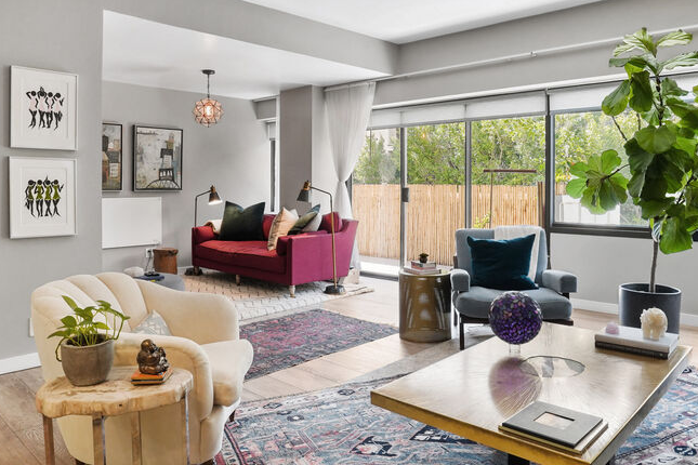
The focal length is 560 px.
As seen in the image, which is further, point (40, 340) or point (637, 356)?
point (637, 356)

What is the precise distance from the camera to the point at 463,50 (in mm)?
5669

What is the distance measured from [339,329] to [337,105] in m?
3.27

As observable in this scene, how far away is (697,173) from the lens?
3540 mm

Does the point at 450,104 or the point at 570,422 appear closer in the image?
the point at 570,422

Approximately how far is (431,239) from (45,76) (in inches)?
177

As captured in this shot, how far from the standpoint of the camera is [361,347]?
13.8ft

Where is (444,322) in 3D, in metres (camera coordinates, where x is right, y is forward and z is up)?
(0.72, 4.35, -0.67)

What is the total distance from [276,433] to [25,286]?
6.67ft

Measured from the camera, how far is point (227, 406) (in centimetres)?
230

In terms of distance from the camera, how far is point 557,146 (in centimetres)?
556

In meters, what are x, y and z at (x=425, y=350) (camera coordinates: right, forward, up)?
(0.55, 4.10, -0.83)

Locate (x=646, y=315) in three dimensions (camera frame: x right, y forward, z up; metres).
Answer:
(1.48, 2.86, -0.40)

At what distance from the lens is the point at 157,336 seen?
2.16 metres

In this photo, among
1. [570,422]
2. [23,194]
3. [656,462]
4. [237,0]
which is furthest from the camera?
[237,0]

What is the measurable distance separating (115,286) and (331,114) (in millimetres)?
4723

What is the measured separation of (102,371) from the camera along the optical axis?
188cm

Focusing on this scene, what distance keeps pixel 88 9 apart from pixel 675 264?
509 cm

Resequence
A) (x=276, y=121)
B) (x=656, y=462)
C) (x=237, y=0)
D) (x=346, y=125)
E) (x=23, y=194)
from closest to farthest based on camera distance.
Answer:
1. (x=656, y=462)
2. (x=23, y=194)
3. (x=237, y=0)
4. (x=346, y=125)
5. (x=276, y=121)

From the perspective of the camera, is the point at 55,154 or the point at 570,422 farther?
the point at 55,154

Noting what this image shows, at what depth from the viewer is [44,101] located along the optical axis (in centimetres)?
359

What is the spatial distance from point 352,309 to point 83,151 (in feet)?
8.95

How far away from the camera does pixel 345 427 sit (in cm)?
286
